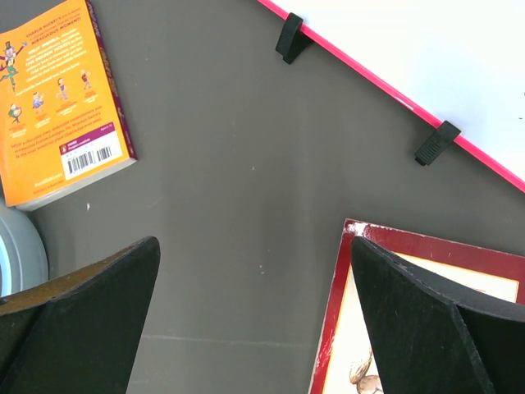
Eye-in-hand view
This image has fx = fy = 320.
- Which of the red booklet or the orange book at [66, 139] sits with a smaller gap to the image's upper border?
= the orange book
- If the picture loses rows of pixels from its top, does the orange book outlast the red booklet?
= no
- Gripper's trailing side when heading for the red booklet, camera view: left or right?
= left
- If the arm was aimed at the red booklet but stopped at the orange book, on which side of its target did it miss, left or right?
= left
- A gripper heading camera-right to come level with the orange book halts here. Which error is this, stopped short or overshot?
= overshot
